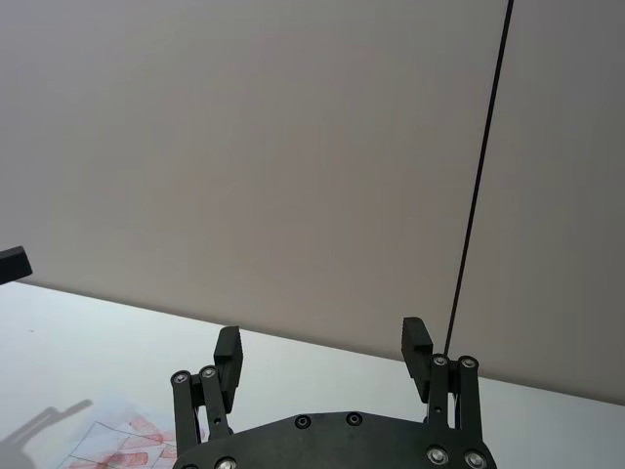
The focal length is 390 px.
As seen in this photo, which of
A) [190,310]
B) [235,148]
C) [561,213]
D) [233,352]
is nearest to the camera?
[233,352]

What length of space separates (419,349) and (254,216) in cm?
36.5

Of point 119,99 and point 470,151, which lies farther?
point 119,99

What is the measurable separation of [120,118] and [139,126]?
0.097 feet

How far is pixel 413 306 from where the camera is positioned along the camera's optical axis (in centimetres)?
46.2

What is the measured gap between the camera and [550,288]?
41.4 cm

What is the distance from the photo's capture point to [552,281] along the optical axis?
41.2 cm

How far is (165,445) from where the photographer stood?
0.35m

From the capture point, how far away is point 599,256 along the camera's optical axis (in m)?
0.39

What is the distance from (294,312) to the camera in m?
0.51

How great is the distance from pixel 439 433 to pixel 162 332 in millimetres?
453

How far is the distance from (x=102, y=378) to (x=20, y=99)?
414 millimetres

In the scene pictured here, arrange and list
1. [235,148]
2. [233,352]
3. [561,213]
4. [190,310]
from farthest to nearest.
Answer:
[190,310] > [235,148] > [561,213] > [233,352]

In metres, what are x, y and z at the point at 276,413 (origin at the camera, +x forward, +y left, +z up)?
(0.387, 0.038, -0.182)

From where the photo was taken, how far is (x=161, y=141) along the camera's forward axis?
0.50 meters

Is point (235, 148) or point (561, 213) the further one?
point (235, 148)

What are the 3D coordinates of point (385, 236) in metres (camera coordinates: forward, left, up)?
(0.449, -0.083, -0.003)

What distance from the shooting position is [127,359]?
44.0 centimetres

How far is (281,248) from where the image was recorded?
1.609ft

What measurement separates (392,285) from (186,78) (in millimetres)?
354

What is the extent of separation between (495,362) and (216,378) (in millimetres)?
414

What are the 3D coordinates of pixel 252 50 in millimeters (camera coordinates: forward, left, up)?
(432, 70, 209)

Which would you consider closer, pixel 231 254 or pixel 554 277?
pixel 554 277
